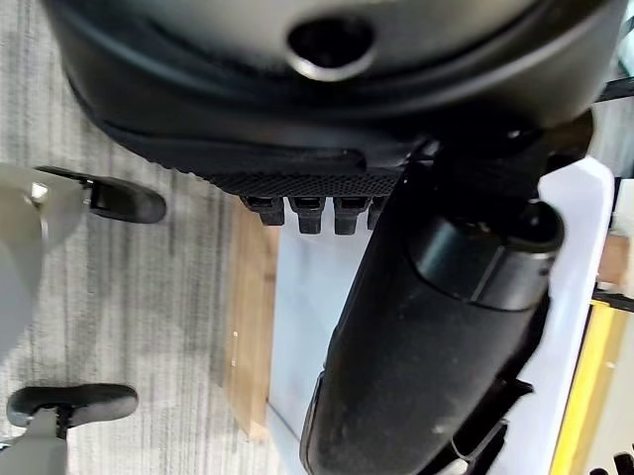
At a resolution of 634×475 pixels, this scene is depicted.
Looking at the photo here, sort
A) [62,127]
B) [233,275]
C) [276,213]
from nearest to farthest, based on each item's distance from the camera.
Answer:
[276,213] → [62,127] → [233,275]

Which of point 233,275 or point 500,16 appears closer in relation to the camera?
point 500,16

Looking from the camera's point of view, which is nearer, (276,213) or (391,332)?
(391,332)

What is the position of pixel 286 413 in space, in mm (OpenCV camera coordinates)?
(-74, 266, 490)

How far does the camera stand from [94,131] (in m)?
0.484

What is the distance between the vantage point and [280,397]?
51.1 centimetres

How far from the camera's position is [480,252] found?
0.171 feet

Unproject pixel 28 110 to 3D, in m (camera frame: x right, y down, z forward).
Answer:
(-0.458, -0.210, 0.444)

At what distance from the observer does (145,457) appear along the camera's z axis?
60.9 cm

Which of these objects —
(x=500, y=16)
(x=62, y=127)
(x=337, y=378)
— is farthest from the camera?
(x=62, y=127)

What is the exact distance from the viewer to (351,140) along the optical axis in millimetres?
57

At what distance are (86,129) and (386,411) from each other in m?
0.621

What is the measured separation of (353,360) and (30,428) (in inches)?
28.23

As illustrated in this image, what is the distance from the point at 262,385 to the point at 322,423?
52.8cm

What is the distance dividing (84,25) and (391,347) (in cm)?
7.7

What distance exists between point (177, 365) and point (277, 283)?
0.303 metres

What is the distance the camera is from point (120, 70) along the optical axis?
0.162 feet

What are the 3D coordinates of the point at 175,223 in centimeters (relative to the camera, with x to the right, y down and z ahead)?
(-29.2, -4.9, 56.1)

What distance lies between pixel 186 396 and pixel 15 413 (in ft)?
0.881

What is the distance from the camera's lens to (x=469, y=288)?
54mm

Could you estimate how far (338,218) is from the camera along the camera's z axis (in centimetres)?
14.7

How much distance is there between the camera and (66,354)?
0.521 meters

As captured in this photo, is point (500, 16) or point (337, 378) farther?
point (337, 378)
